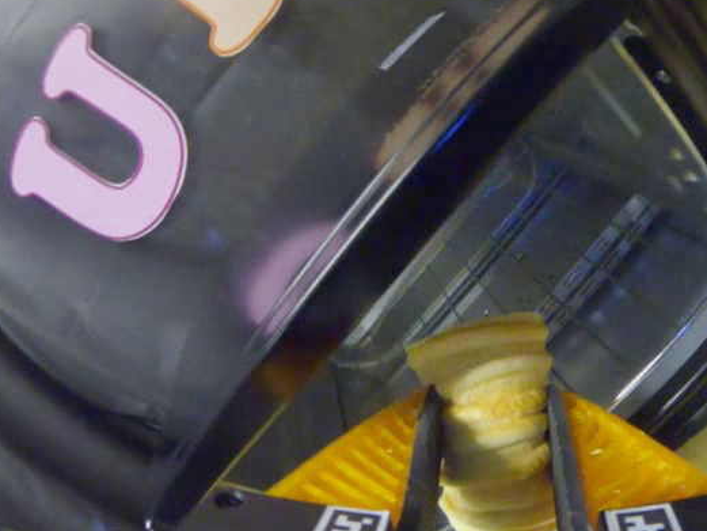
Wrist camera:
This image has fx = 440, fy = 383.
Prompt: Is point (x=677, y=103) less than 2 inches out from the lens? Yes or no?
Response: no

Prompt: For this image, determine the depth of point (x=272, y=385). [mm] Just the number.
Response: 115

